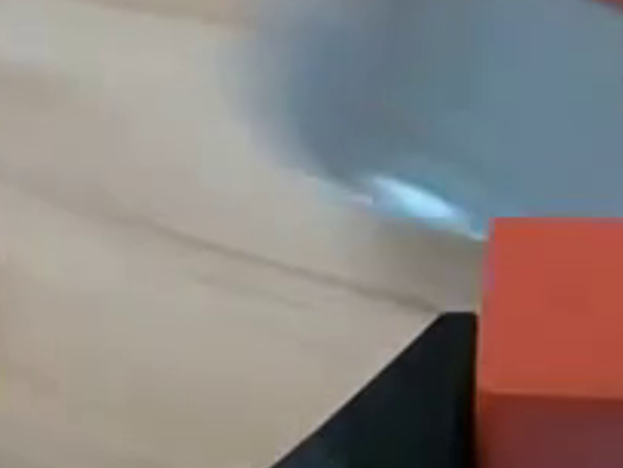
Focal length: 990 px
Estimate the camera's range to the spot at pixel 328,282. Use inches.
10.9

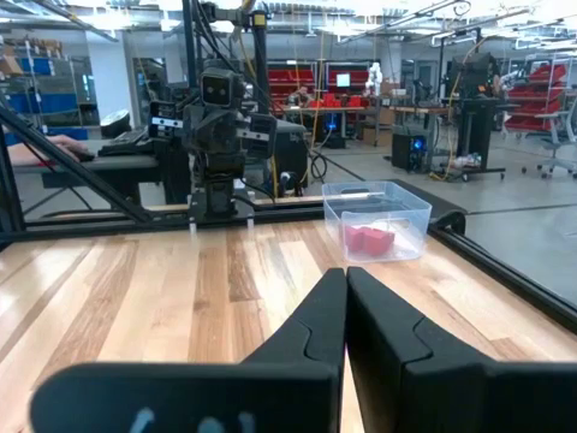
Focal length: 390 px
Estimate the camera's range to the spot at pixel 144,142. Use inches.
46.1

